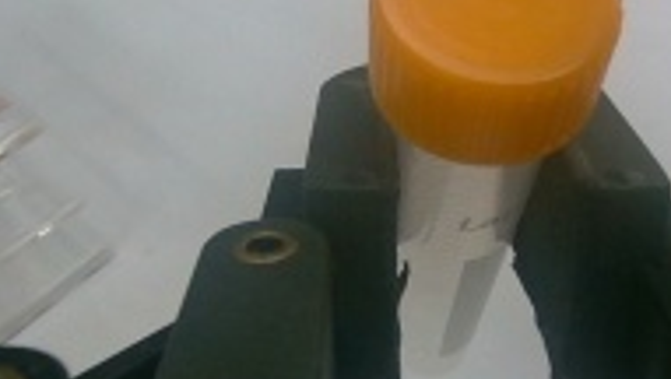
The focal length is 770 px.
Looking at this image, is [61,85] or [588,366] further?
[61,85]

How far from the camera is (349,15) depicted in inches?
13.69

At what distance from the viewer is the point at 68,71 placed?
0.339 meters

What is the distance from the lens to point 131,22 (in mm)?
355

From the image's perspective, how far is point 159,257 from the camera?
0.278 m

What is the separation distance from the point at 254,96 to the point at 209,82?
22 millimetres

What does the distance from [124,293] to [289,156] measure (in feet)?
0.257

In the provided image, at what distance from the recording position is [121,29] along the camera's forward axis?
35.3 centimetres

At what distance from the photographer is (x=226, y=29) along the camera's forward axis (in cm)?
34.7

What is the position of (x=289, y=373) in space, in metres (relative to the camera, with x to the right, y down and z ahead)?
(-0.003, 0.014, 0.059)

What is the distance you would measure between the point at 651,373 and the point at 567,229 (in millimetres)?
17

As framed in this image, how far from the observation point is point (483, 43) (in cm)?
6.5

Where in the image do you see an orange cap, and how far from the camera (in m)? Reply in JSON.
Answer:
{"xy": [497, 33], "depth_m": 0.065}

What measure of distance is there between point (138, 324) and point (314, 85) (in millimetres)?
120

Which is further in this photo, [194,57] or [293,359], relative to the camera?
[194,57]

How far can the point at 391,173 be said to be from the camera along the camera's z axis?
7.9cm

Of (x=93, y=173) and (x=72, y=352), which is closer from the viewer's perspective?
(x=72, y=352)

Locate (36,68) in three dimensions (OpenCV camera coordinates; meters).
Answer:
(-0.129, -0.053, 0.341)
